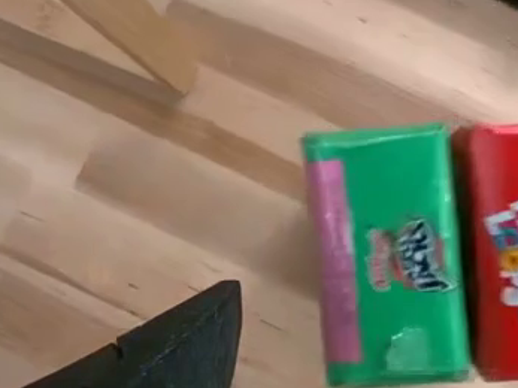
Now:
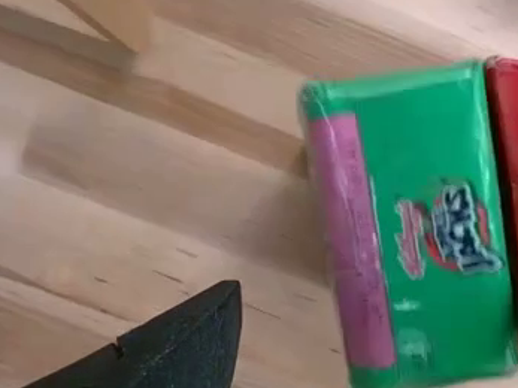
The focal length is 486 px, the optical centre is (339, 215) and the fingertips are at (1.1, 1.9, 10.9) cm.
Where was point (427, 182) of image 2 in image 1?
[396, 217]
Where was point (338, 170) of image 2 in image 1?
[325, 202]
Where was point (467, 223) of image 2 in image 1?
[425, 251]
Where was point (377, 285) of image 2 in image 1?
[350, 295]
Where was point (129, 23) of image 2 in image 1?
[177, 68]
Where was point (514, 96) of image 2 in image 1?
[482, 154]
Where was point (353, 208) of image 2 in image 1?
[334, 232]
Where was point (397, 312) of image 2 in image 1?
[365, 318]
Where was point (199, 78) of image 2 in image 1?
[233, 117]
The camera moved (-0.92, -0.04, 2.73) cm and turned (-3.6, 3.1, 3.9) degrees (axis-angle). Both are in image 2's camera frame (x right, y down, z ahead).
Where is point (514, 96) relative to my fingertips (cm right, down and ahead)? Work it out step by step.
Match in image 1: (482, 154)
Lens distortion: small
Corrected for the turn = (482, 154) rotated by (3.6, -3.1, -3.9) degrees = (450, 115)
Parallax in x = 450 − 514 = -64 px
Pixels from centre = 450 − 339 = 111 px
Depth = (focal length × move right − pixels from centre × move ahead) ÷ parallax = (486 × (-0.92) − 111 × 2.73) ÷ (-64) = (-447.12 − 303.03) ÷ (-64) = -750.15 ÷ (-64) = 11.7 cm
Right of the camera = (x − centre x) × depth ÷ focal length = (514 − 339) × 11.7 ÷ 486 = 4.2 cm
Down from the camera = (y − centre y) × depth ÷ focal length = (96 − 215) × 11.7 ÷ 486 = -2.9 cm
From the fingertips = (right, down, depth) − fingertips = (4.2, -2.9, 11.7) − (1.1, 1.9, 10.9) = (3.1, -4.8, 0.8) cm
If I closed now, would that point be between the fingertips? no
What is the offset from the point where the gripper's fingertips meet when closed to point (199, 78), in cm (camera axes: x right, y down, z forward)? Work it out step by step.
Match in image 1: (233, 117)
Lens distortion: small
Corrected for the turn = (233, 117) rotated by (3.6, -3.1, -3.9) degrees = (196, 92)
Parallax in y = 92 − 78 = 14 px
Pixels from centre = 92 − 215 = -123 px
Depth = (focal length × move down − pixels from centre × move ahead) ÷ parallax = (486 × (-0.04) − (-123) × 2.73) ÷ 14 = (-19.44 − (-335.79)) ÷ 14 = 316.35 ÷ 14 = 22.6 cm
Right of the camera = (x − centre x) × depth ÷ focal length = (199 − 339) × 22.6 ÷ 486 = -6.5 cm
Down from the camera = (y − centre y) × depth ÷ focal length = (78 − 215) × 22.6 ÷ 486 = -6.4 cm
From the fingertips = (right, down, depth) − fingertips = (-6.5, -6.4, 22.6) − (1.1, 1.9, 10.9) = (-7.6, -8.3, 11.7) cm
If I closed now, would that point be between the fingertips? no
